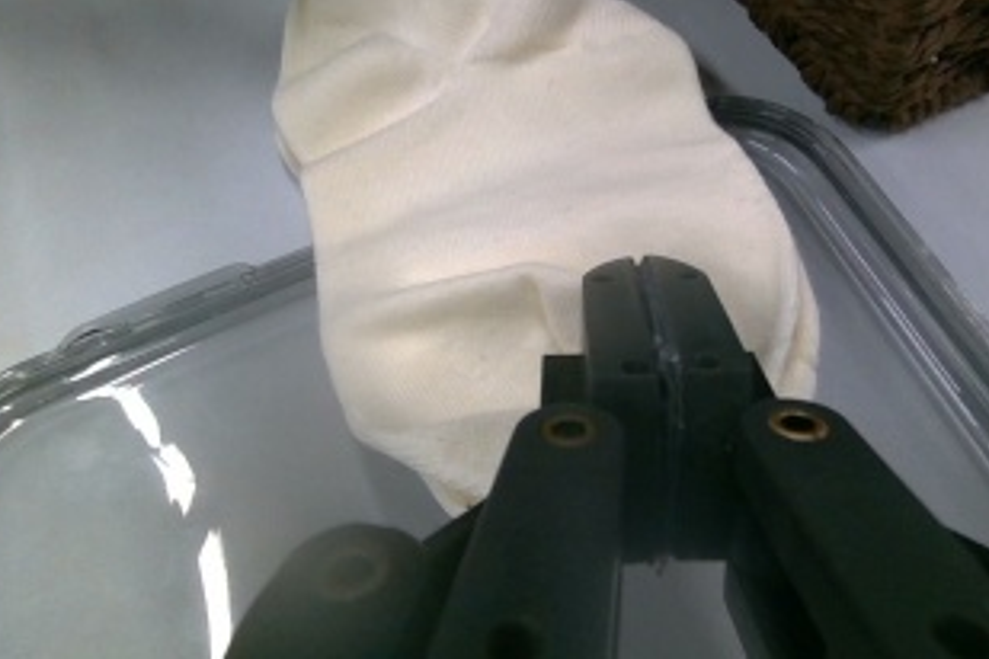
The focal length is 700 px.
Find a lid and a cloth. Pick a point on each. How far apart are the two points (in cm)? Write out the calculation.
Lid: at (129, 475), depth ≈ 13.4 cm
Cloth: at (510, 155), depth ≈ 12.4 cm
Gap in the image plane ≈ 9.6 cm
Depth gap = 13.4 - 12.4 = 1.0 cm
Distance = √(gap in the image plane² + depth gap²) = √(9.6² + 1.0²) = 9.7 cm
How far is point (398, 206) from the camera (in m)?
0.120
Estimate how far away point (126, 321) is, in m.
0.149
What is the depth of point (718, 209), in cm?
10.6
